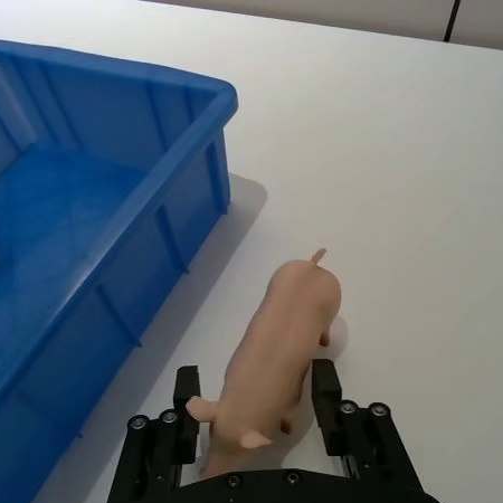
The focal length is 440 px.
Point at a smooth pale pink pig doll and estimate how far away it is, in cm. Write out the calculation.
Pixel: (281, 329)
Edges: (201, 475), (333, 274)
Size in pixels = sqrt((333 - 201)^2 + (475 - 274)^2) = 240 px
True size ≈ 9.2 cm
Depth = focal length * true size / size in pixels = 440 * 9.2 / 240 = 16.9 cm
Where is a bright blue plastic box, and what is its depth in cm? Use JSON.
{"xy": [168, 214], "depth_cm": 19.7}
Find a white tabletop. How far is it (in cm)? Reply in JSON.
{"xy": [468, 180], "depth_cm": 26.4}
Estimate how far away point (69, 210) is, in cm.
27.2
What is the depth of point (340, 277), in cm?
23.0
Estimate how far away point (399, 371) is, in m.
0.197
